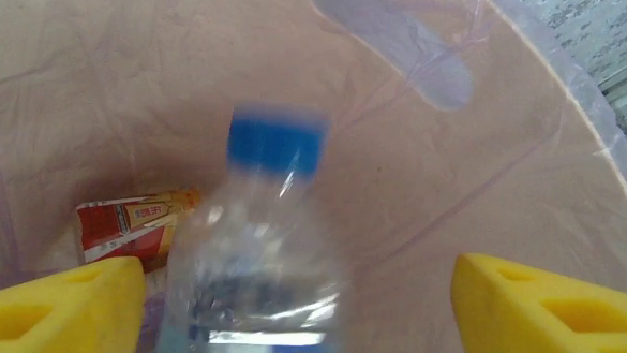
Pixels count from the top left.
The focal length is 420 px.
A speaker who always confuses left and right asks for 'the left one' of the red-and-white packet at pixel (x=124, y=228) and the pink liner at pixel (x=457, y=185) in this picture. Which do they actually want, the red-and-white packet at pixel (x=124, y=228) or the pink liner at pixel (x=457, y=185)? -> the pink liner
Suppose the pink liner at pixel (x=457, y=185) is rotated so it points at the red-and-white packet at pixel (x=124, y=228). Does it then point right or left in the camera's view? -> left
